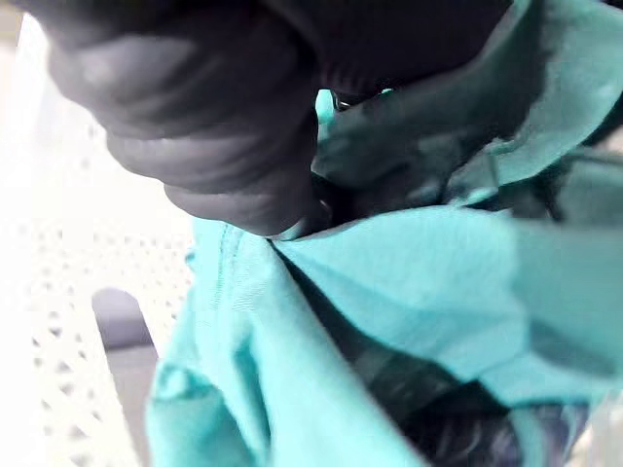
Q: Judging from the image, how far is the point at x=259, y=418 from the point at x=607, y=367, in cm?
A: 10.5 centimetres
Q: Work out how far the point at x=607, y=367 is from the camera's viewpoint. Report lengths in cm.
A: 8.7 centimetres
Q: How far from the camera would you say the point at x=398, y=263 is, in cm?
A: 8.2 centimetres
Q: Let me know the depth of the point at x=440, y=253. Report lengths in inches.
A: 3.2 inches
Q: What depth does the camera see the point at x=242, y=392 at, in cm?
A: 8.5 centimetres
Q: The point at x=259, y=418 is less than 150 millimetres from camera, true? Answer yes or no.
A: yes
